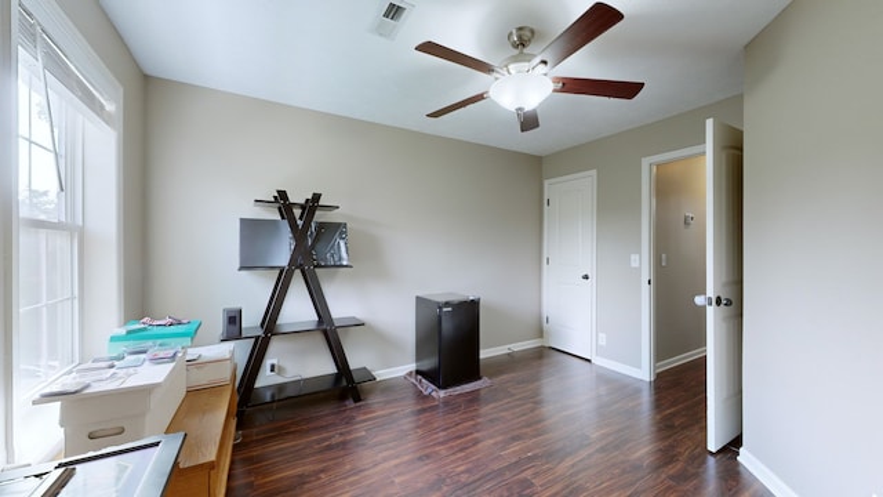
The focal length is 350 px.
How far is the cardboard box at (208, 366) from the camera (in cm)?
202.1
